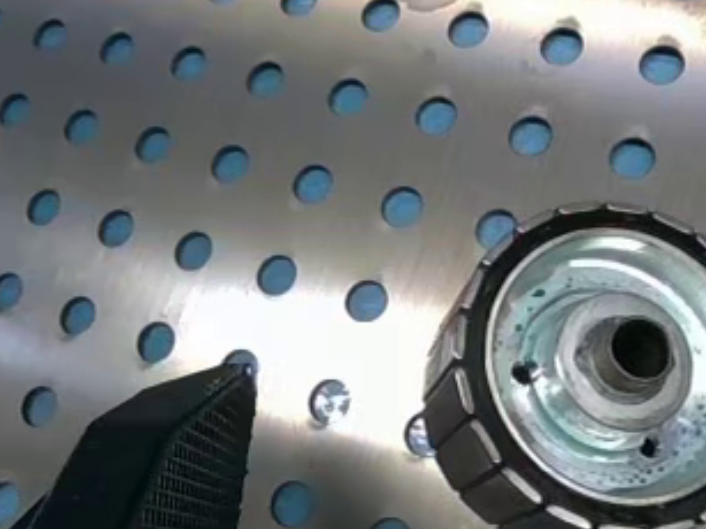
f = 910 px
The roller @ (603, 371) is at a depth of 9.7 cm.
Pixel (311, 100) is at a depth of 15.1 cm.
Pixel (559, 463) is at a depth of 9.4 cm.
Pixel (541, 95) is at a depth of 14.0 cm.
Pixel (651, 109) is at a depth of 13.4 cm.
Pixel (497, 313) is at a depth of 10.0 cm.
